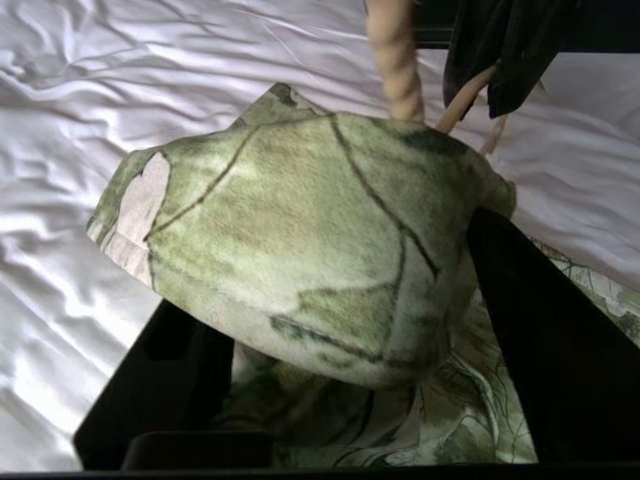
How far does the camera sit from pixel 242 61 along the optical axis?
1.493 ft

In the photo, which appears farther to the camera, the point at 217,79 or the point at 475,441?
the point at 217,79

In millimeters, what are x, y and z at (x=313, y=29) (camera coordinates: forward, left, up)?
(508, 7, 246)

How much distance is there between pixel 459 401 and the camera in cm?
26.2

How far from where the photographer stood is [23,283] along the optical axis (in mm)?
299

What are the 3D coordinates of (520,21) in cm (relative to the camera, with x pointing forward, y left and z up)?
(12.8, -5.9, 6.4)

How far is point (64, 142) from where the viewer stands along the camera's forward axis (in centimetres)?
37.2

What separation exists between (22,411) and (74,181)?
0.178m

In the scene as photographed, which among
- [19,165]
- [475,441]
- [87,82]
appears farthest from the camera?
[87,82]

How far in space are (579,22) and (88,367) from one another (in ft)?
1.046

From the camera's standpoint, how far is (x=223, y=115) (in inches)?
16.05

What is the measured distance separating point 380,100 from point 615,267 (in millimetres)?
278

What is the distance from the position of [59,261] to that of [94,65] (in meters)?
0.221

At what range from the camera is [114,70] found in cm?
42.5

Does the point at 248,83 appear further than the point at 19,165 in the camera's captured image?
Yes

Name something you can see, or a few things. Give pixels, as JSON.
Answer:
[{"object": "green cloth", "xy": [303, 246]}]

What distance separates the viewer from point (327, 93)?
44.9 centimetres

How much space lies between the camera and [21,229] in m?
0.320
